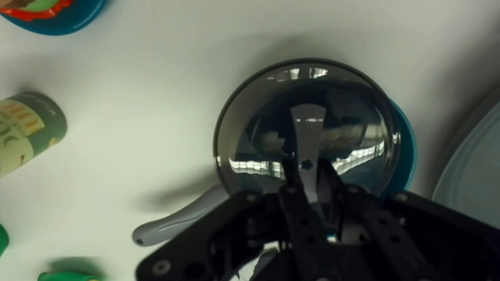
How long do you think the lid at pixel (308, 111) is?
A: 32 mm
B: 109 mm
C: 17 mm
D: 59 mm
B
What's the minimum gripper opening that fits around the lid at pixel (308, 111)?
A: 158 mm
B: 74 mm
B
